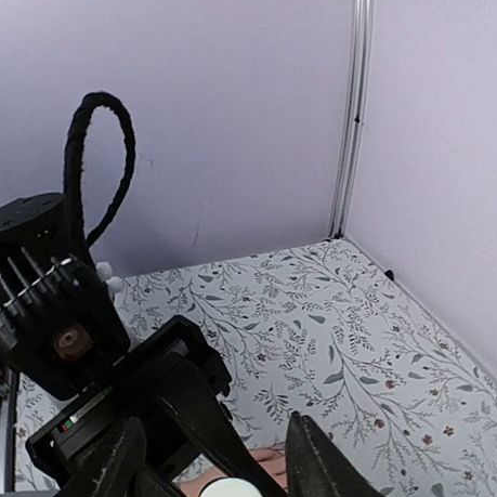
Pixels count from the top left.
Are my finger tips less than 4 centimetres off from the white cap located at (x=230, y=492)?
yes

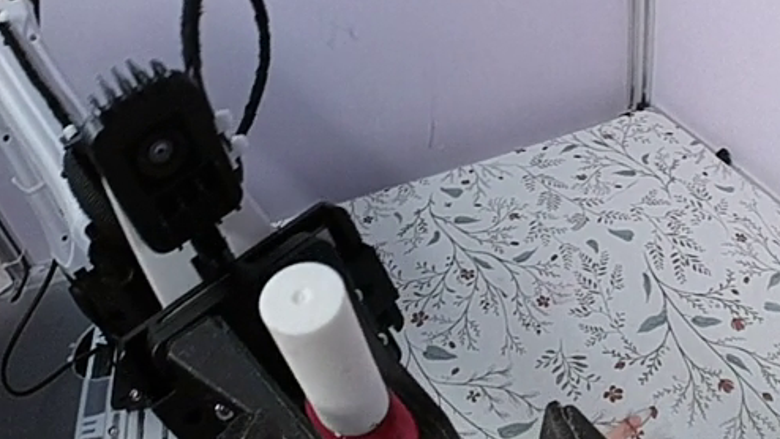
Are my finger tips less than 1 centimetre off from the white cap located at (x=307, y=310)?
no

